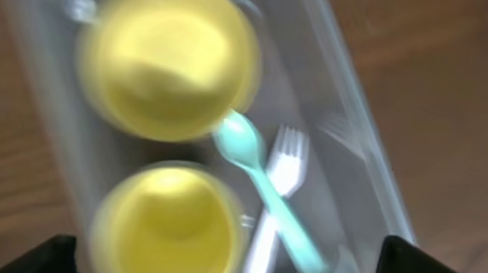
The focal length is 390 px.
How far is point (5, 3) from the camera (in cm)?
33.6
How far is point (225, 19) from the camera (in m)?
0.29
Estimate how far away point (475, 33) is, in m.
0.36
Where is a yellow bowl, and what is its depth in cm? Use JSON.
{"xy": [168, 47], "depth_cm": 31.2}
